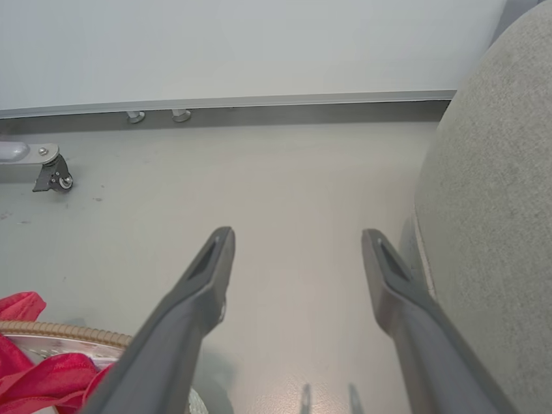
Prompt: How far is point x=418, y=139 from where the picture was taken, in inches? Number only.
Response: 22.8

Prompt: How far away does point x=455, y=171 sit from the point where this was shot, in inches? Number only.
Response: 9.7

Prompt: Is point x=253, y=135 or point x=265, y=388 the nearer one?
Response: point x=265, y=388

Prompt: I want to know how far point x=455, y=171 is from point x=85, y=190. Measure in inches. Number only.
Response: 23.8

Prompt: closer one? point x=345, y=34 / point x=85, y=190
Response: point x=345, y=34

